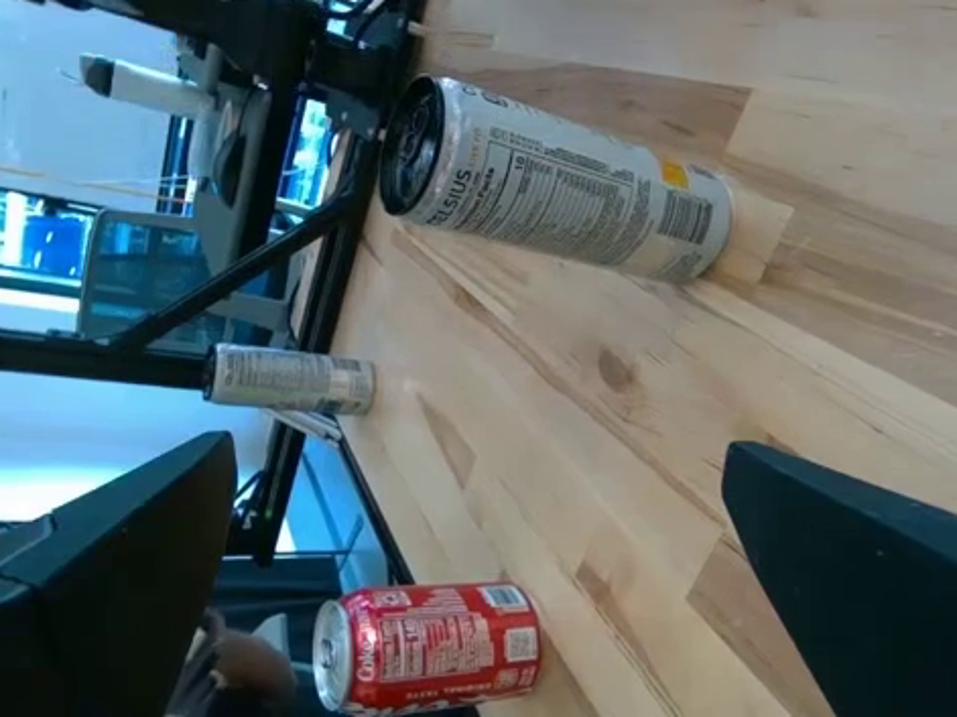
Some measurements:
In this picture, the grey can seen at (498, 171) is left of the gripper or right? Right for the grey can seen at (498, 171).
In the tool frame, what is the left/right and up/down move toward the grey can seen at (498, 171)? Go 1.5 cm right and 3.3 cm up.
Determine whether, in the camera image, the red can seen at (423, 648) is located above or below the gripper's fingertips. In the camera image, the red can seen at (423, 648) is below the gripper's fingertips.
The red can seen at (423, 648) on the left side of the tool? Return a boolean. true
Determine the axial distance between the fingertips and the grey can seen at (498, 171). 16.1 cm from the fingertips.
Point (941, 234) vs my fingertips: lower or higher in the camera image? In the camera image, point (941, 234) appears higher than the fingertips.
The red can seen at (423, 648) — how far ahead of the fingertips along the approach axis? 17.5 cm or so.
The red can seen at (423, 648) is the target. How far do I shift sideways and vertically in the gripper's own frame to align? Shift 1.5 cm left and 21.4 cm down.
